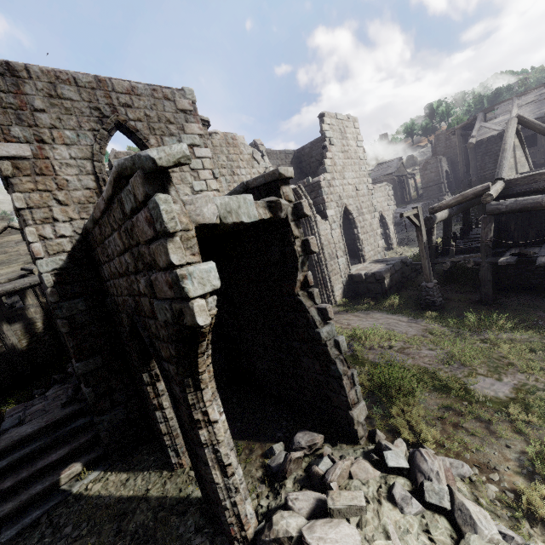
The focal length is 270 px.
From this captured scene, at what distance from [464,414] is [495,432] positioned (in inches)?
26.5

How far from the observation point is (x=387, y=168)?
51906mm

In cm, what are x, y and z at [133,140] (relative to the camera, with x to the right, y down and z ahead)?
(-451, -427, 884)

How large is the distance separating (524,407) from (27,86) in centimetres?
1487

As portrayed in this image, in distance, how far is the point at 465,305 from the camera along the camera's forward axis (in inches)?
486

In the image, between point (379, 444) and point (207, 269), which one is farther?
point (379, 444)

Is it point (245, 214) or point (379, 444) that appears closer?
point (245, 214)

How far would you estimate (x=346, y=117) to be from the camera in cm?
1798

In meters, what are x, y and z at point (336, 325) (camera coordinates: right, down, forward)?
(2.95, 2.44, 12.49)

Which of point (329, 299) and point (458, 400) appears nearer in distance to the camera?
point (458, 400)

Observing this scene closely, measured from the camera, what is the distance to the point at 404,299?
1427cm

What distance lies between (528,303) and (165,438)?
1464cm

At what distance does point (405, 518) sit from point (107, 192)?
731 cm

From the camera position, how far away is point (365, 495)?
16.0ft

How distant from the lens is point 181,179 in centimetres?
963

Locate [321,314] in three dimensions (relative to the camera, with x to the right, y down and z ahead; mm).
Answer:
(1188, 1023, 6613)

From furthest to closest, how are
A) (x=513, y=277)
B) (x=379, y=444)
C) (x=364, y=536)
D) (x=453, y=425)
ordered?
(x=513, y=277), (x=453, y=425), (x=379, y=444), (x=364, y=536)

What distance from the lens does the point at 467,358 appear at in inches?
337

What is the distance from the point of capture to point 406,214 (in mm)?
11680

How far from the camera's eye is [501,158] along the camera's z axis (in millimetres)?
13570

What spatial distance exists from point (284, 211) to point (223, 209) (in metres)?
2.02

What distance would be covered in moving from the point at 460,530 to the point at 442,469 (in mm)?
873

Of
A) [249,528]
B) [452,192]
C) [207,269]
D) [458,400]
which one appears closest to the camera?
[207,269]
